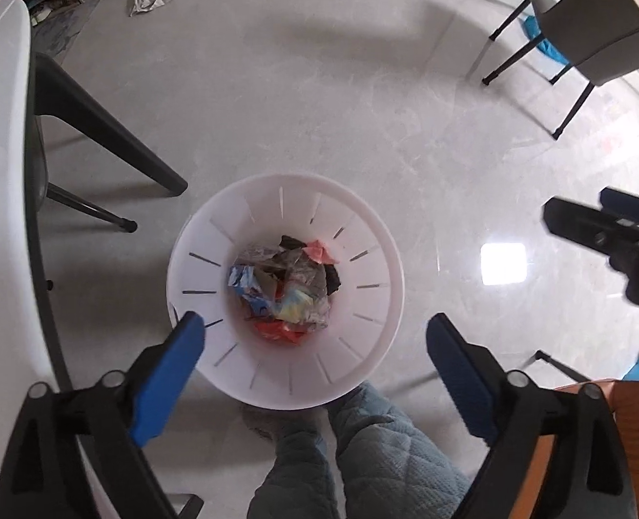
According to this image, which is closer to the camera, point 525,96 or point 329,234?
point 329,234

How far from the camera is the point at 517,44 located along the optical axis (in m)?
1.07

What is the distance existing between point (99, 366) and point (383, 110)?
1255 mm

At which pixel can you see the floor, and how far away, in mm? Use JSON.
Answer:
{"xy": [369, 117], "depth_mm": 891}

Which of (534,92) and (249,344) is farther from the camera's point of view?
(534,92)

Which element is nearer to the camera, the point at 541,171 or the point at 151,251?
the point at 151,251

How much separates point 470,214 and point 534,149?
525mm

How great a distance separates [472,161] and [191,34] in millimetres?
1185

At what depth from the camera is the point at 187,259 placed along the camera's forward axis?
295mm

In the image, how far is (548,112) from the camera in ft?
3.36

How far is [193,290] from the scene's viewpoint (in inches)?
12.42

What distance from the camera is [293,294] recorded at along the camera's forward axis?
45.5cm

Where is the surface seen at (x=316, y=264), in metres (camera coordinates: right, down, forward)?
(-0.004, 0.007, 0.455)

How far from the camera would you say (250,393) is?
287mm

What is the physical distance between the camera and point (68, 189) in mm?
758

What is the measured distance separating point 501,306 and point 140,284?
1.14 metres

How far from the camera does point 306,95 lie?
0.88 m

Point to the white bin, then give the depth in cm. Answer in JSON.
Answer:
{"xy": [369, 283], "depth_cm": 37.4}

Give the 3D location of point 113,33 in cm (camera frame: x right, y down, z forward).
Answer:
(-95.5, -102.3, 83.6)
